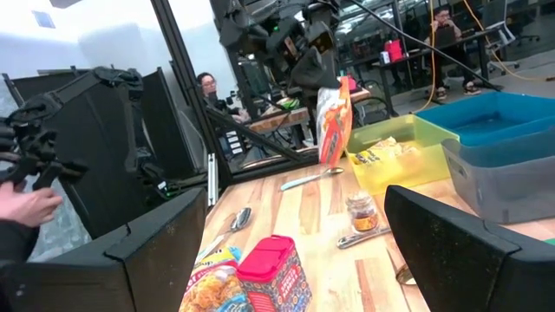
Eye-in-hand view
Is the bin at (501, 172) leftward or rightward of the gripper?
Right
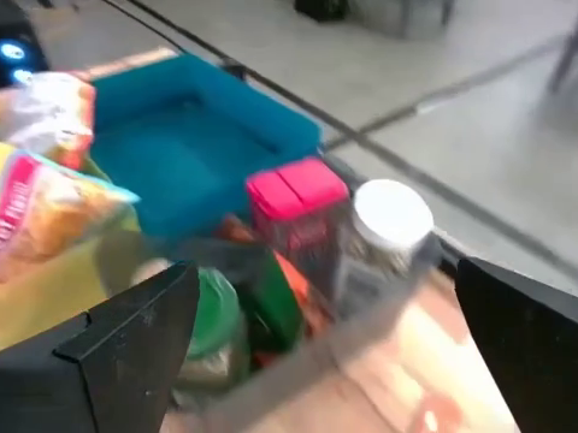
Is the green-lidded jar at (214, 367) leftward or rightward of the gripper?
Left
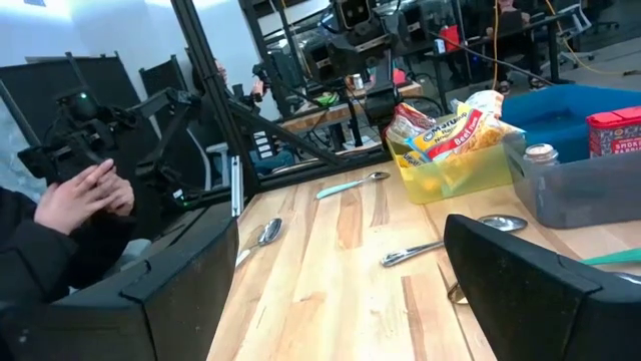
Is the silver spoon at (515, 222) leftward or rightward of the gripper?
Right
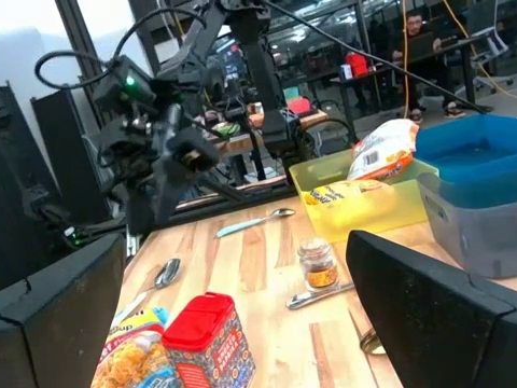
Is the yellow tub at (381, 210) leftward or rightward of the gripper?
Right
